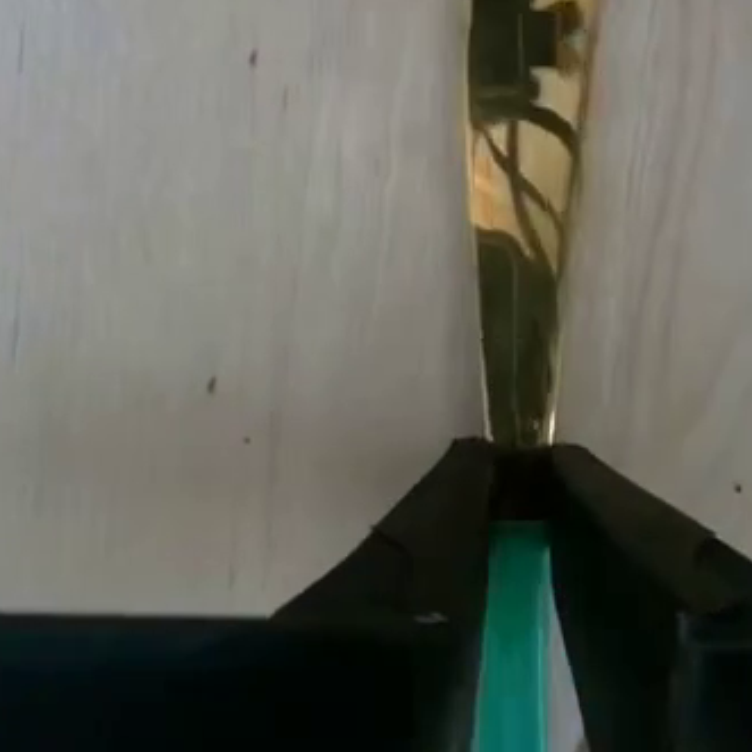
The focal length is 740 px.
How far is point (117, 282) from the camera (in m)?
0.093
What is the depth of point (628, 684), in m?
0.070
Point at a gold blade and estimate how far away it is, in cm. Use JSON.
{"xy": [523, 189], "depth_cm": 9.1}
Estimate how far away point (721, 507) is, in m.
0.098
